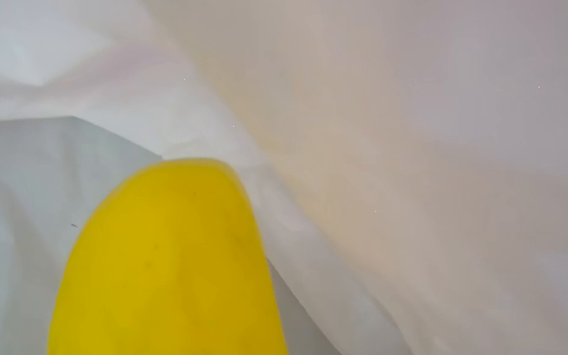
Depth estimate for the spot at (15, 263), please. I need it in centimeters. 14.2 centimeters
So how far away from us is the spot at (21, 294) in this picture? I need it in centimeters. 13.9 centimeters
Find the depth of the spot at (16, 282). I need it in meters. 0.140 meters
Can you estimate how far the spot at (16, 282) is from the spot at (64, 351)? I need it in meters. 0.099 meters
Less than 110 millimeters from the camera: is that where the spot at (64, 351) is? Yes
